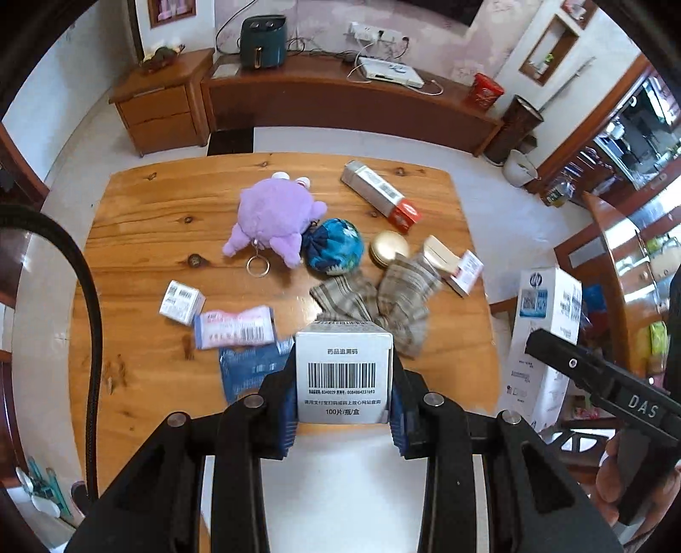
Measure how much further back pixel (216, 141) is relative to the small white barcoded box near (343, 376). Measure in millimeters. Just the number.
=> 1026
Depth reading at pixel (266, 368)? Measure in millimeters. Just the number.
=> 239
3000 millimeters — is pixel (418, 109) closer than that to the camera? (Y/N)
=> Y
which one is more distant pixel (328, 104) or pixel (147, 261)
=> pixel (328, 104)
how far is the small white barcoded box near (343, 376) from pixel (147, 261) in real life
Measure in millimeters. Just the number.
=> 323
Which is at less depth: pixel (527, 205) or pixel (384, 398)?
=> pixel (384, 398)
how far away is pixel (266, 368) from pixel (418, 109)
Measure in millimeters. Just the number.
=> 1490
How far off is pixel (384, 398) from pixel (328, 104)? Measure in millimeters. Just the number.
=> 1429
